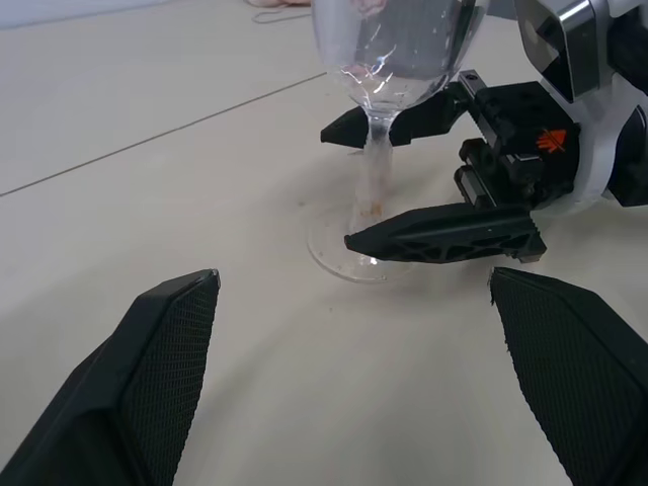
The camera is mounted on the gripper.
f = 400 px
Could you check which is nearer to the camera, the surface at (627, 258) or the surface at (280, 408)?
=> the surface at (280, 408)
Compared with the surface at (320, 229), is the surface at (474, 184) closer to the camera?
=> yes
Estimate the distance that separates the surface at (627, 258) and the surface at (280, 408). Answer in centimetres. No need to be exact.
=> 20 cm
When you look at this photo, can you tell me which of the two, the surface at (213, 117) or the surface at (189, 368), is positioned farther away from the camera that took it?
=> the surface at (213, 117)
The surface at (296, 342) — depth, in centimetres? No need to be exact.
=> 18 cm
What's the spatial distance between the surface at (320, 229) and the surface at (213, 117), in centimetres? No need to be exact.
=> 17 cm
